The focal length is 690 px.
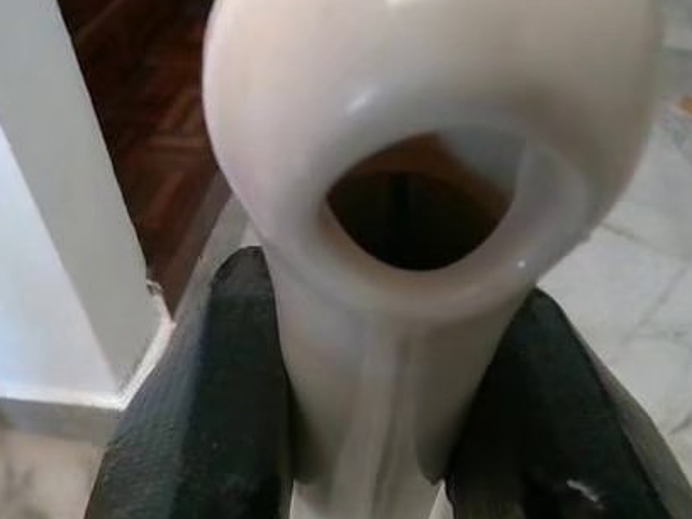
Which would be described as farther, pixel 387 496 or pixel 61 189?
pixel 61 189

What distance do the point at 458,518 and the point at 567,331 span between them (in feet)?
0.083

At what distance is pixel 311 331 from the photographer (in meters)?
0.062

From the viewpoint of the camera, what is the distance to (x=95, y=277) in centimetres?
77.9

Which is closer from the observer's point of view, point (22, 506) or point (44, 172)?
point (44, 172)

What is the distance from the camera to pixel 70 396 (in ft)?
2.923

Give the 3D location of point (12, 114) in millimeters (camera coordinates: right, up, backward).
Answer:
(-307, 133, -614)

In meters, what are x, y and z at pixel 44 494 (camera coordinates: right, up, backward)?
(-0.395, -0.308, -0.898)

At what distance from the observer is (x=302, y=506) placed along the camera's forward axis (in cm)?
9.0

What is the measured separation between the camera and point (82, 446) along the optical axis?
0.944m

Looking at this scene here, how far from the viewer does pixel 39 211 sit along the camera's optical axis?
67.4cm

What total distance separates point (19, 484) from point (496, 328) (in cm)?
100.2

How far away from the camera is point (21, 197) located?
664 millimetres

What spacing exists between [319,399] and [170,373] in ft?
0.048

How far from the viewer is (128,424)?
0.210ft

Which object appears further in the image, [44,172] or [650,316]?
[650,316]

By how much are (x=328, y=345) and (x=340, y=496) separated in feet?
0.096

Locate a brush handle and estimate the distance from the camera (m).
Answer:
[428, 77], 0.058 m
